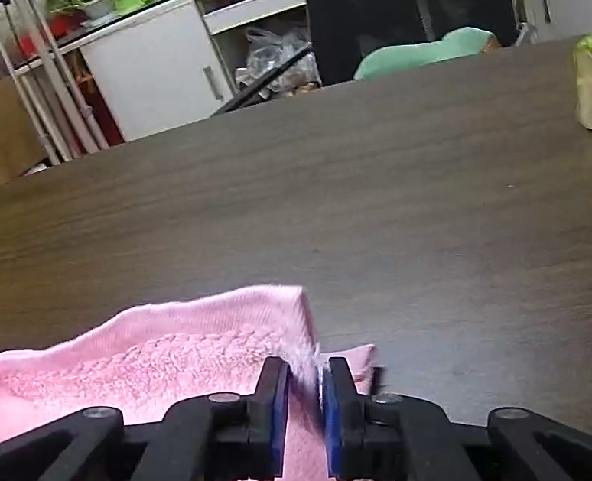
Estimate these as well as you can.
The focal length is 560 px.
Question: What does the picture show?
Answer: My black gripper is at a piece of pink fabric on a dark wooden table, with cabinets and other items in the background.

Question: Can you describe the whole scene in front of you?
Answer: A dark brown wood-grain table fills most of the view, with a soft, textured pink cloth at the bottom between the two fingers of my black gripper. Beyond the table there are white cabinet doors, a clear plastic bag, metal poles on the left and a light green object near the far edge. Part of a greenish object also shows at the right side.

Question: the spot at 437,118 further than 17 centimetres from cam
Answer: Yes.

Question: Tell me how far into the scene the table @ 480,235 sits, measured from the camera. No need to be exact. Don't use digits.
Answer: Twenty-seven centimetres.

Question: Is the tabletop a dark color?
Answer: Yes, it's dark brown.

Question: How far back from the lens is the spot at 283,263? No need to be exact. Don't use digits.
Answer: Thirty-one centimetres.

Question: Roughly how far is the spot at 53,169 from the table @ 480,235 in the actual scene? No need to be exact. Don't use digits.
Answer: Fifty-five centimetres.

